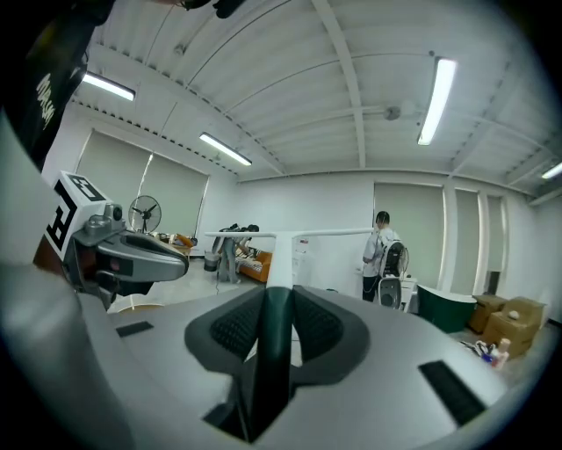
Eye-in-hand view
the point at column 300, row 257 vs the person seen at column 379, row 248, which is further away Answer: the point at column 300, row 257
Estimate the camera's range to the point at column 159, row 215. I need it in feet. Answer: 6.7 ft
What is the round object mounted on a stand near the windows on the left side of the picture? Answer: A fan
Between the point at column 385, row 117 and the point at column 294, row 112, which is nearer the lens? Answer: the point at column 385, row 117
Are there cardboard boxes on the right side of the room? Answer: Yes, there are.
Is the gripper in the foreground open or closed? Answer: The gripper appears to be closed on a thin white object.
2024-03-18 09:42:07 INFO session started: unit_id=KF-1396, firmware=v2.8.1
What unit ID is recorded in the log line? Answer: KF-1396
